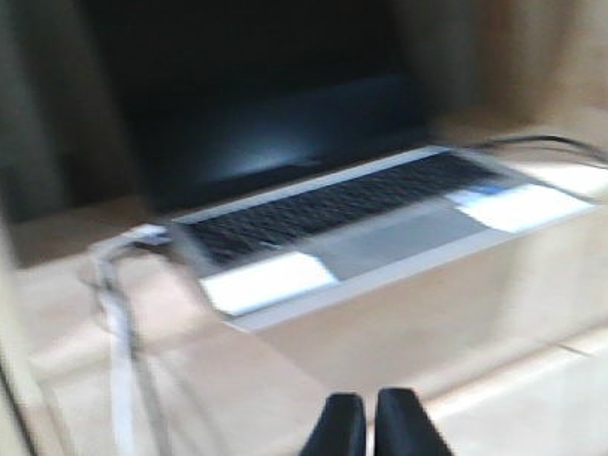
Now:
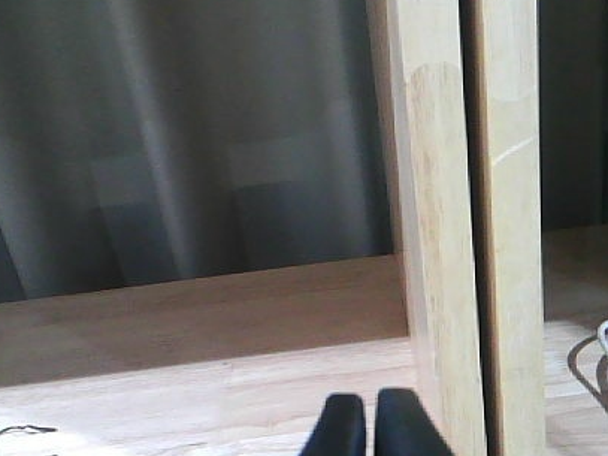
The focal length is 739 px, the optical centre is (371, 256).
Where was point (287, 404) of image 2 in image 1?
out of view
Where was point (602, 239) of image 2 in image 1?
[146, 201]
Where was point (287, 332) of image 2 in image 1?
out of view
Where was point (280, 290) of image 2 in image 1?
out of view
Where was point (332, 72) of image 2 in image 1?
out of view
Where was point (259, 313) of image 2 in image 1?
out of view
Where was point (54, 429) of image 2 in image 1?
out of view
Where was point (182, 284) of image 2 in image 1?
out of view
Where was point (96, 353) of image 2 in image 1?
out of view
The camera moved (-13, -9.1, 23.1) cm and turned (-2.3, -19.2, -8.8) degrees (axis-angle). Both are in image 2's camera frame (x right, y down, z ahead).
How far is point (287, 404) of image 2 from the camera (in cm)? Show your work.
Match in image 1: out of view, so can't triangulate
Estimated depth ≈ 41.4 cm
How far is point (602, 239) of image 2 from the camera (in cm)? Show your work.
Match in image 1: (146, 201)
Lens distortion: small
Corrected for the turn = (146, 201) rotated by (2.3, 19.2, 8.8) degrees = (412, 160)
Shift in x = 412 - 602 = -190 px
Pixels from centre = 412 - 371 = 41 px
Depth = (focal length × move right - pixels from centre × move ahead) / shift = (739 × (-13) - 41 × 23.1) / (-190) = (-9607 - 947.1) / (-190) = -10554.1 / (-190) = 55.5 cm
